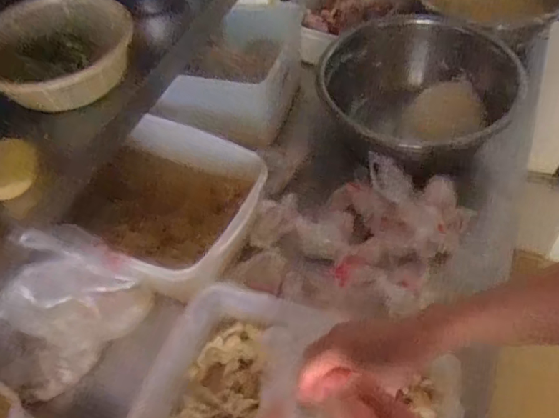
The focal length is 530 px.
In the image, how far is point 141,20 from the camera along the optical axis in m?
0.74

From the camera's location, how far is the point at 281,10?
0.90 m

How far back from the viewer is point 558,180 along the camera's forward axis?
1774mm

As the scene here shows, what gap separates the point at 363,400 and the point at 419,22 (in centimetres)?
71.4

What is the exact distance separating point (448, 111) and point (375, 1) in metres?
0.31

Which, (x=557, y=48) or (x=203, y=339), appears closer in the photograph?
(x=203, y=339)

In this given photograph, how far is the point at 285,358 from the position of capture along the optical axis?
50.8cm

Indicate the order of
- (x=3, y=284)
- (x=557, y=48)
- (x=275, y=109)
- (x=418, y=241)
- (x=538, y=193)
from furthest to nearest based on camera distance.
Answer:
(x=538, y=193) → (x=557, y=48) → (x=275, y=109) → (x=418, y=241) → (x=3, y=284)

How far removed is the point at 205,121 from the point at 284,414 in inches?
19.89

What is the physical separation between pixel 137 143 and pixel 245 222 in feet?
0.76

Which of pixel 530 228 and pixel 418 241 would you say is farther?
pixel 530 228

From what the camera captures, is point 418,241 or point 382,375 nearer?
point 382,375

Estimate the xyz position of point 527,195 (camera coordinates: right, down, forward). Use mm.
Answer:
(850, -46, 1758)

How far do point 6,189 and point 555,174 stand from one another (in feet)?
5.73

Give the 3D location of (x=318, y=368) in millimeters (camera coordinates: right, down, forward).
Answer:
(37, 150, 493)

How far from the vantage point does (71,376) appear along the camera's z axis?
650mm

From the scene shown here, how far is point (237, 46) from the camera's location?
96.8cm

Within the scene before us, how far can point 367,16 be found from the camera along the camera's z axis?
1.02 m

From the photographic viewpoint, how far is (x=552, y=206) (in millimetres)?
1795

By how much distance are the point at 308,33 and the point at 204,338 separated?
58.1 centimetres

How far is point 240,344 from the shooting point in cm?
65.6

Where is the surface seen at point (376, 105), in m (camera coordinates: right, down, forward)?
(0.177, -0.188, 0.941)

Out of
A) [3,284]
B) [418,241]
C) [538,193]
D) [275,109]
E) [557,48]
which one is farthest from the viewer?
[538,193]
